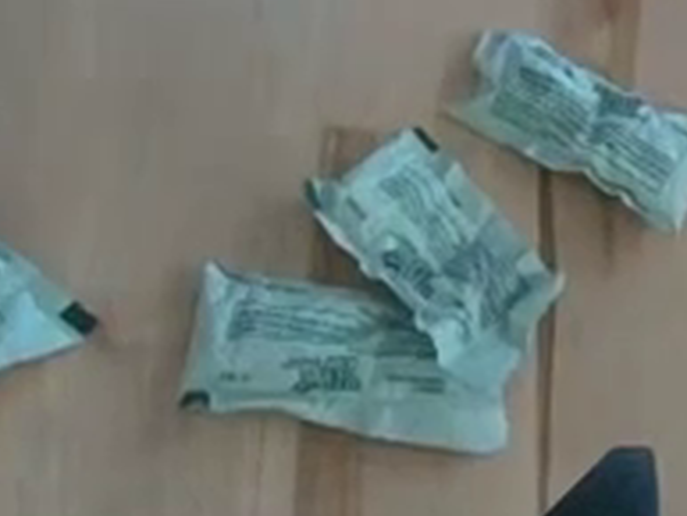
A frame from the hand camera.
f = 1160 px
Q: How far away from the viewer does the spot at x=485, y=311 sit? Tell me briefly.
A: Maybe 21.9 centimeters.
Q: Checking: how far is the spot at x=26, y=318 from my camera right now? Tell me briefly.
A: About 21.6 centimeters.
Q: How far does the camera sit from the spot at x=638, y=201? Tell me briefly.
A: Close to 22.5 centimeters.
Q: Give the depth of the spot at x=510, y=371 relative to the camera. Answer in a sentence.
A: It's 21.4 centimeters away.
Q: i need the depth for the spot at x=525, y=503
Tell me briefly.
A: 21.0 centimeters.
Q: Can you tell how far the spot at x=599, y=218 is from the camera? Tell me briefly.
A: Looks like 23.3 centimeters.
